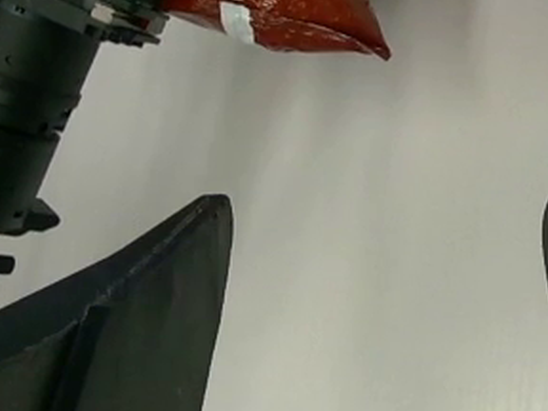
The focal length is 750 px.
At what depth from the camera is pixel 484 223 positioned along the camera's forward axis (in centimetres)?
39.7

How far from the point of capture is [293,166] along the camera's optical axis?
1.633 feet

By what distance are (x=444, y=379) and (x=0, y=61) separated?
26.4 cm

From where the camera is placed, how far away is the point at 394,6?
47.4cm

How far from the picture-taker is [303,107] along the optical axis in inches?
19.93

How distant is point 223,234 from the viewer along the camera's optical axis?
0.15m

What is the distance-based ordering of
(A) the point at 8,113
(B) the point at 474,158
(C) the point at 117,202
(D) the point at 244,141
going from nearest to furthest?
(A) the point at 8,113, (B) the point at 474,158, (D) the point at 244,141, (C) the point at 117,202

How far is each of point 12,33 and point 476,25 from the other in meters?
0.25

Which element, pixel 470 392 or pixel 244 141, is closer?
pixel 470 392

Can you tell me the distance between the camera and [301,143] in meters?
0.50

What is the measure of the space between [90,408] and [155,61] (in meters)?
0.56

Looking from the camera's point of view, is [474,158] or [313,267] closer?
[474,158]

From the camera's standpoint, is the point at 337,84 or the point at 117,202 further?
the point at 117,202

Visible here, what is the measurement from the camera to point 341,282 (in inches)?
17.73

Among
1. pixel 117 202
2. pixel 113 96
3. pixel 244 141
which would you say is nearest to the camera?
pixel 244 141

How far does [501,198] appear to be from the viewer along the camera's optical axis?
0.39 meters

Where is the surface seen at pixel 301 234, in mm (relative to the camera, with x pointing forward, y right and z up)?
(480, 19, -18)

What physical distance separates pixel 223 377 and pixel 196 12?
0.24m

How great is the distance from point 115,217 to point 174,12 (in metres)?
0.28

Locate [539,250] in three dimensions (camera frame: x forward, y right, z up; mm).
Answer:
(372, 136, -24)

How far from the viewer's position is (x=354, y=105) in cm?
47.7

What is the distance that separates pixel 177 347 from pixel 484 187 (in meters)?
0.31

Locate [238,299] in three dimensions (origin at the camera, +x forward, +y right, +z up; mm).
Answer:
(500, -21, -59)
